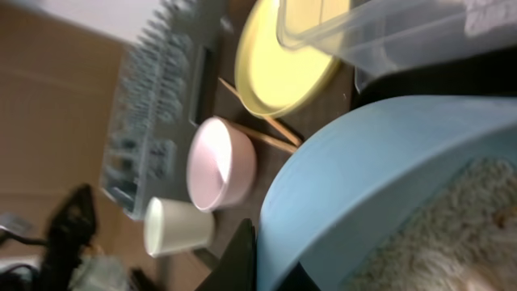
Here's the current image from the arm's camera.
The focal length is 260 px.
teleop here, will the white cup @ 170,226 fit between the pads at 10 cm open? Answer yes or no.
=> yes
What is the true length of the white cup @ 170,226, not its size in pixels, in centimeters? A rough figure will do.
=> 10
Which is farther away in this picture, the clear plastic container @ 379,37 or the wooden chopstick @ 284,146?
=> wooden chopstick
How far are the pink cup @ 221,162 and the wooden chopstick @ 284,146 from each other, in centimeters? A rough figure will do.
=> 13
